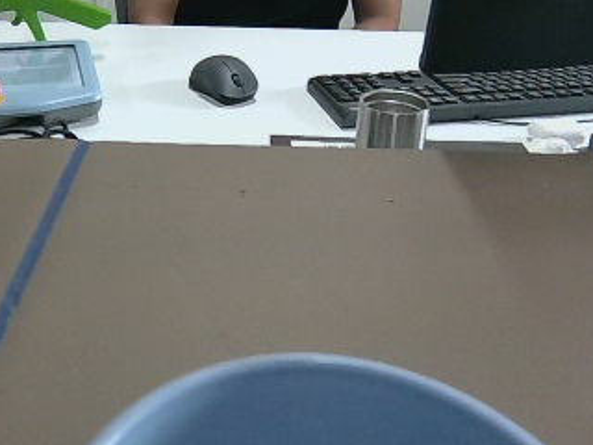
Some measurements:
[INFO] the spot at pixel (380, 167) camera range (meters): 0.631
[INFO] the spot at pixel (315, 32) observed depth (meters): 1.290
[INFO] camera depth of the spot at pixel (215, 327) (meters): 0.445
[INFO] the spot at pixel (265, 41) camera range (meters): 1.239
